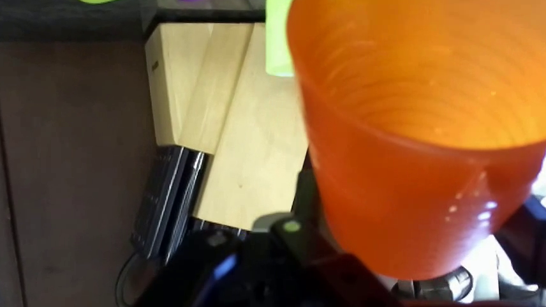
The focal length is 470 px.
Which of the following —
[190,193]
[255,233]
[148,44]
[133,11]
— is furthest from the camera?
[148,44]

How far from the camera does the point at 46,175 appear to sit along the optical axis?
502 millimetres

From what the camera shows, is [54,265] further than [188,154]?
Yes

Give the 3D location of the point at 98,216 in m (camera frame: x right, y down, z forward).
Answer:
(-0.184, 0.067, 0.520)

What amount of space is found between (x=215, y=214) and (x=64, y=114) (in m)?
0.199

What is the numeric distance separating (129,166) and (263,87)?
18.1 cm

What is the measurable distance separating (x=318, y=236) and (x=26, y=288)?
473 mm

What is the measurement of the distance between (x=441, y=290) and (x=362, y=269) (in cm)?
41.4

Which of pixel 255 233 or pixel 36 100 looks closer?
pixel 255 233

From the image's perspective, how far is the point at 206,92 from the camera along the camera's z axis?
1.455ft

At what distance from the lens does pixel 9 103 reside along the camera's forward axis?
491 millimetres

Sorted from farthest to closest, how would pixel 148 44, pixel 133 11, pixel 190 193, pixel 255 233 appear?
1. pixel 148 44
2. pixel 190 193
3. pixel 133 11
4. pixel 255 233

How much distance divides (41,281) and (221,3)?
1.094ft

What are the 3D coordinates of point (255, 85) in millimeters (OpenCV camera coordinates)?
(-16, -67, 458)

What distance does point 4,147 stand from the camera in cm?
48.9

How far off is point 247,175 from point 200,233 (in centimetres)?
33.5

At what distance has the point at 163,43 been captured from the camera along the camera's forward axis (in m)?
0.432

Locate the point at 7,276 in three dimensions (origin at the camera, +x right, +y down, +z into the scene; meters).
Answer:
(-0.259, 0.121, 0.493)

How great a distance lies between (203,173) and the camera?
1.485 feet

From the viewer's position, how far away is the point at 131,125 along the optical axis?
1.745ft

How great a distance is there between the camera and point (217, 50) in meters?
0.448

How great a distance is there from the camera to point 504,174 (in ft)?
0.320

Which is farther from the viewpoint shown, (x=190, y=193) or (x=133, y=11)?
(x=190, y=193)
